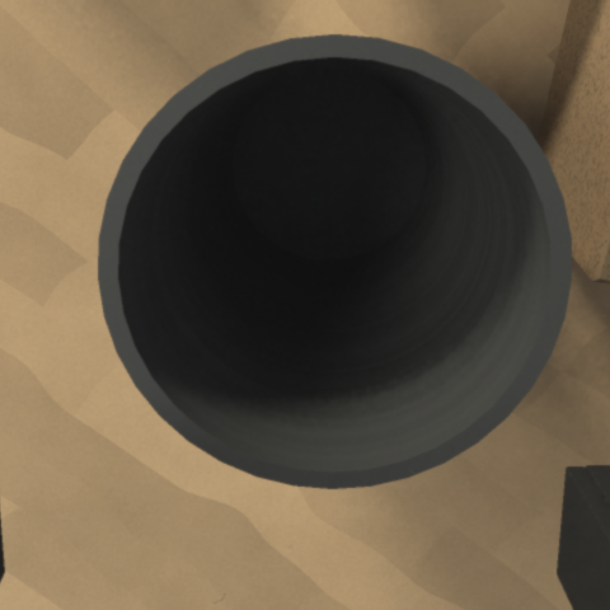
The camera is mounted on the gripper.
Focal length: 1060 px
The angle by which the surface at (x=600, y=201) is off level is 90°.
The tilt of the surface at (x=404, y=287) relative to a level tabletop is 83°.
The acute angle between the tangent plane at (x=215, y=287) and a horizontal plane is 83°.
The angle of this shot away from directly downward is 19°.
